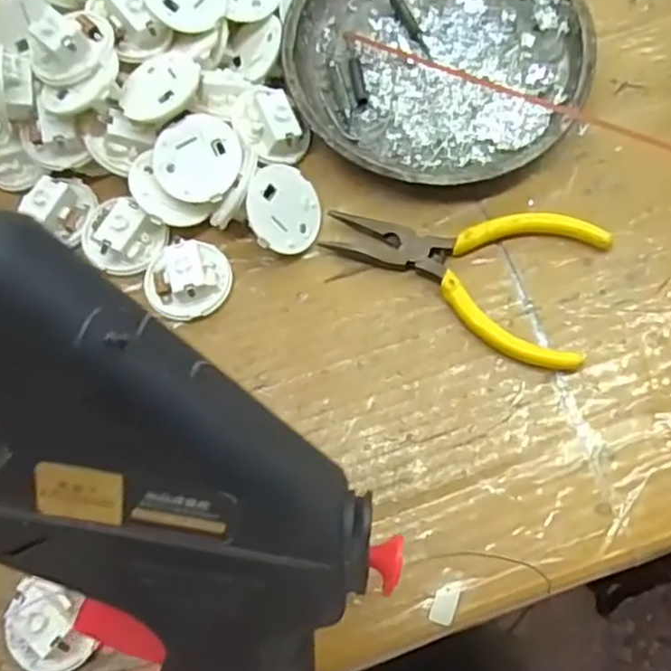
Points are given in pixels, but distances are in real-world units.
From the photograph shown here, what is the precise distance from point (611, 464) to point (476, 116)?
17.5cm

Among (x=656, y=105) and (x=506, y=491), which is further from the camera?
(x=656, y=105)

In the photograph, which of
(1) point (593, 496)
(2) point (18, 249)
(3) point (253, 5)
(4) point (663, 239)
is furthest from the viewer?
(3) point (253, 5)

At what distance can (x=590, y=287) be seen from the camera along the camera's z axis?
305mm

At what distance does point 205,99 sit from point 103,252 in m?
0.085

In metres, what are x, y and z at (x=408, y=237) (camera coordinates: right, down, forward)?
(0.033, -0.044, 0.313)

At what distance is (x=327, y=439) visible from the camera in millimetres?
290

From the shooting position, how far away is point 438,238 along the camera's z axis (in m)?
0.314

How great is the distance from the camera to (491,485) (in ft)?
0.915

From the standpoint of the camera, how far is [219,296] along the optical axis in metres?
0.313

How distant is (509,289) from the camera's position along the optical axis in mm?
306

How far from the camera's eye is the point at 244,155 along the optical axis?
0.314 metres

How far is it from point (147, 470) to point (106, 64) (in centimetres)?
23.1

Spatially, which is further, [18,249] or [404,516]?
[404,516]

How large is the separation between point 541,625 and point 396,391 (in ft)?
2.546

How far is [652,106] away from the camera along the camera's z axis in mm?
334

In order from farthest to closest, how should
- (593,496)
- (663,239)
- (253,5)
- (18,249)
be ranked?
1. (253,5)
2. (663,239)
3. (593,496)
4. (18,249)

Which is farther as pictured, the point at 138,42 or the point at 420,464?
the point at 138,42

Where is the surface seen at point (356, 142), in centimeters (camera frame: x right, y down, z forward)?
(1.0, -9.2, 33.5)

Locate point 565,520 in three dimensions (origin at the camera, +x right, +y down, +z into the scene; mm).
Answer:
(91, 73, 271)

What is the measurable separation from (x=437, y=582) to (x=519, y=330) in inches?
4.38

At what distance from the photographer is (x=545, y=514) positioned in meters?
0.273

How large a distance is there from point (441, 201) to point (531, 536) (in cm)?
15.5
